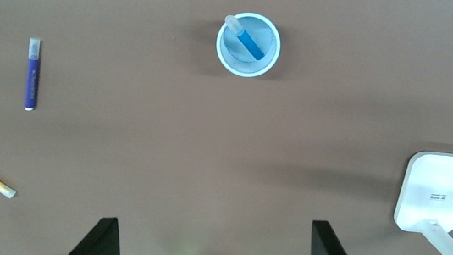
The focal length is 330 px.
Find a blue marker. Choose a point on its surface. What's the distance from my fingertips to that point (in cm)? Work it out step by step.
Where the fingertips would meet: at (218, 228), depth ≈ 16.4 cm
Blue marker: at (31, 84), depth ≈ 57.5 cm
Forward = object depth - fingertip depth = 57.5 - 16.4 = 41.1 cm
Right of the fingertips ≈ -35.7 cm
Down from the fingertips ≈ -10.3 cm
Distance = sqrt(forward^2 + right^2 + down^2) = sqrt(41.1^2 + (-35.7)^2 + (-10.3)^2) = 55.4 cm
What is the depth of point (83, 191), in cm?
64.9
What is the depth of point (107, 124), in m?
0.605
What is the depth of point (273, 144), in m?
0.608
